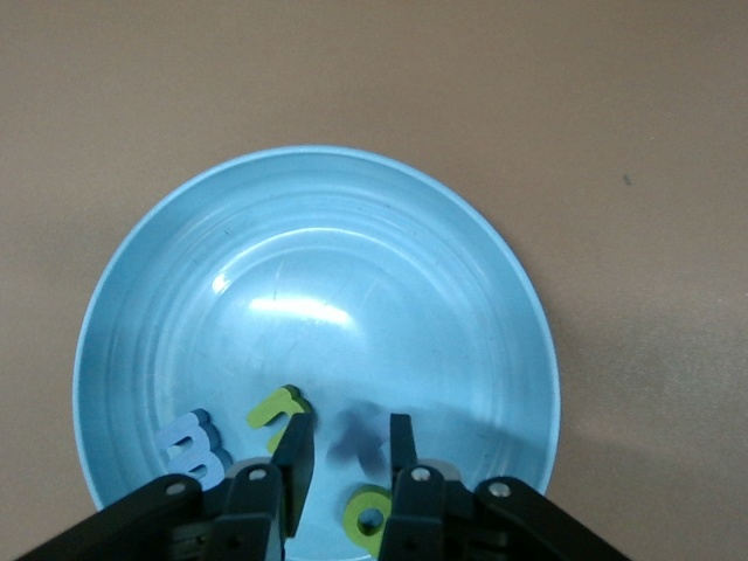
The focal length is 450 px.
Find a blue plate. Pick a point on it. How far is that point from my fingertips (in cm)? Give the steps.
Where the fingertips would meet: pixel (349, 456), depth ≈ 16.4 cm
Blue plate: pixel (329, 271), depth ≈ 20.2 cm
Forward = object depth - fingertip depth = 20.2 - 16.4 = 3.8 cm
Right of the fingertips ≈ -1.1 cm
Down from the fingertips ≈ -6.8 cm
Total distance = √(forward² + right² + down²) = √(3.8² + (-1.1)² + (-6.8)²) = 7.9 cm
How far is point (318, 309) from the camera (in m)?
0.203
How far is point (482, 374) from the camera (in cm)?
18.8
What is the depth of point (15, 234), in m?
0.230
